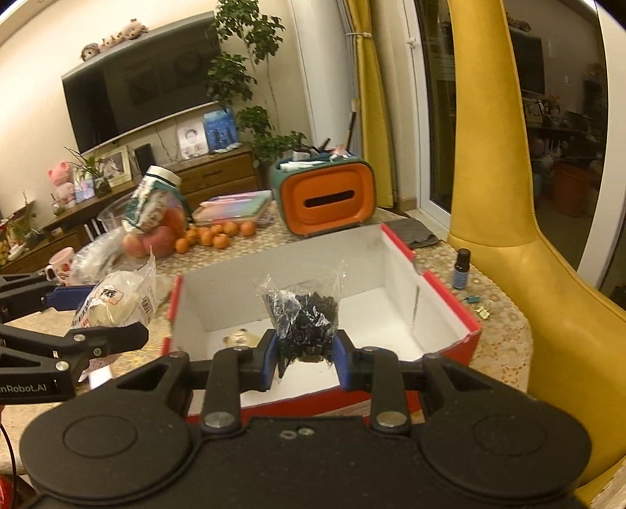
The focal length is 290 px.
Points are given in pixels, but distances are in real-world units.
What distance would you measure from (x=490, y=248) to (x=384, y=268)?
0.22 metres

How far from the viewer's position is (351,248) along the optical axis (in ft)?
1.25

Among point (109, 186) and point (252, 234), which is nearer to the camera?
point (252, 234)

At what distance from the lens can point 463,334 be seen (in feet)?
0.72

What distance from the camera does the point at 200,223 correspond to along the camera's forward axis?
26.62 inches

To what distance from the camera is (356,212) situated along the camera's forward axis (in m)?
0.57

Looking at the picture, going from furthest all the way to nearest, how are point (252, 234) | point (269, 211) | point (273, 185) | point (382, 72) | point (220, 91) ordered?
point (220, 91), point (382, 72), point (269, 211), point (252, 234), point (273, 185)

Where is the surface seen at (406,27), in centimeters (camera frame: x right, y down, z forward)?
(50.1, -120.7, 102.9)

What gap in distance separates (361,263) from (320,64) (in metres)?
1.47

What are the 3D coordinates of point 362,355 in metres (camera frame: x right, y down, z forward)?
(0.020, 0.032, 0.101)

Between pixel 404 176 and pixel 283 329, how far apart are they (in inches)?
65.87

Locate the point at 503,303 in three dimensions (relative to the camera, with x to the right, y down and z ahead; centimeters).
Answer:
(28.3, 5.1, 35.0)

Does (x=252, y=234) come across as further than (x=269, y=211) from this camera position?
No

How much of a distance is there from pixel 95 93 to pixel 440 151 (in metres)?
2.30

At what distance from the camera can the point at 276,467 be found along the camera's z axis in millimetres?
44

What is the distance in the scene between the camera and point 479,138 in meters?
0.40

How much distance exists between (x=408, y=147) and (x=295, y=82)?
2.712 ft

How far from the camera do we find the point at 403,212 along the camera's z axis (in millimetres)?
1698

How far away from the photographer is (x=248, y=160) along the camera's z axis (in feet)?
5.36

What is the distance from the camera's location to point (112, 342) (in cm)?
12.7

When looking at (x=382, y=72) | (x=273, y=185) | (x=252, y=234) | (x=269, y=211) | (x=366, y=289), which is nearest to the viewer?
(x=366, y=289)

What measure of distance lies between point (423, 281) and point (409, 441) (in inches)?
10.00

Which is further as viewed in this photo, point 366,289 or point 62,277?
point 62,277
